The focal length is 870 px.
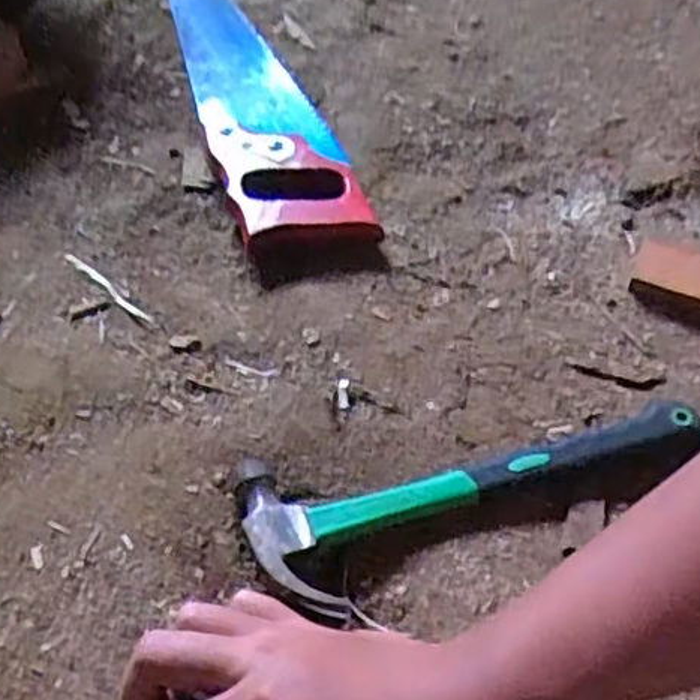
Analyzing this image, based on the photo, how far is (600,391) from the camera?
1.726ft

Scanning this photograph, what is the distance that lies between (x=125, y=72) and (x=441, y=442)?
413mm

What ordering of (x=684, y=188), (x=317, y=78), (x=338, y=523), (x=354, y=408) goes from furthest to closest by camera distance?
(x=317, y=78) → (x=684, y=188) → (x=354, y=408) → (x=338, y=523)

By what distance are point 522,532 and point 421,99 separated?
375 mm

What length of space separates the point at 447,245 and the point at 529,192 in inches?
3.67

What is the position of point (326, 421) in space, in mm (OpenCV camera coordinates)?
(-14, 41, 493)

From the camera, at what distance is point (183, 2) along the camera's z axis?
766 millimetres

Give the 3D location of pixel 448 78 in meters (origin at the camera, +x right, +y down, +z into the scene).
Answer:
(0.080, -0.219, 0.715)

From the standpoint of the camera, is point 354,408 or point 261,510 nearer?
point 261,510

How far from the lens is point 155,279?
22.28 inches

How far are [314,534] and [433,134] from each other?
0.350 metres

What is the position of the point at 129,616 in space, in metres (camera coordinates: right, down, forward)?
(-0.108, 0.131, 0.420)

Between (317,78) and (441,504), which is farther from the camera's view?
(317,78)

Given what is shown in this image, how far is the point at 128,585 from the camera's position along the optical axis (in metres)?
0.429

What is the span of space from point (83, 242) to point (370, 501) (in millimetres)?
274

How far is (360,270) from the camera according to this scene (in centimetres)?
56.3

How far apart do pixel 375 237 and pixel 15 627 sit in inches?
12.42

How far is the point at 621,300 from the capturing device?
578 mm

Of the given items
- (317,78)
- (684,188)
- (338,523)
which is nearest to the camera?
(338,523)

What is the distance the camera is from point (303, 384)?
1.669ft

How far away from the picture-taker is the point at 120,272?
569mm

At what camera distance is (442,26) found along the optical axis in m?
0.772

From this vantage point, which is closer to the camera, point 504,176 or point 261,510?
point 261,510
